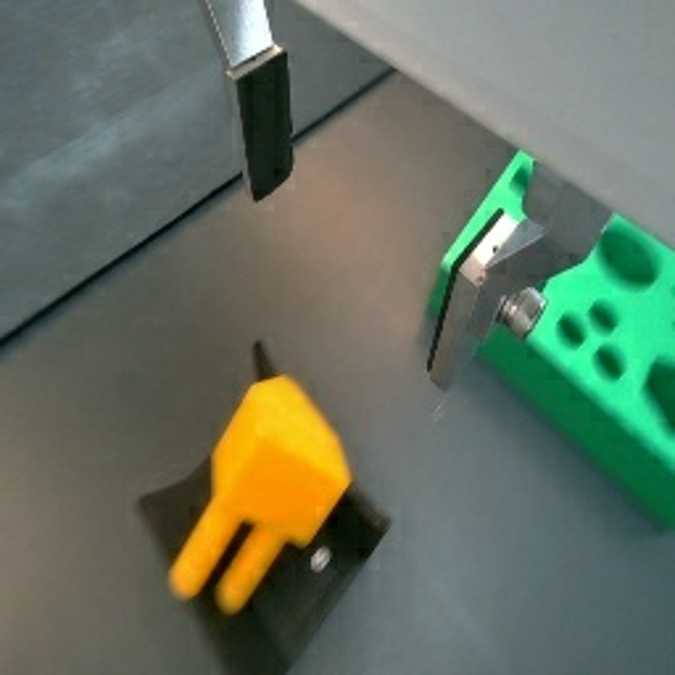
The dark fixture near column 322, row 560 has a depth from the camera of two hundred seventy-seven millimetres.
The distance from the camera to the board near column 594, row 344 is three hundred seventeen millimetres.
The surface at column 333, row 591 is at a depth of two hundred seventy-six millimetres.
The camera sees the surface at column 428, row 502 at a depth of three hundred eleven millimetres.
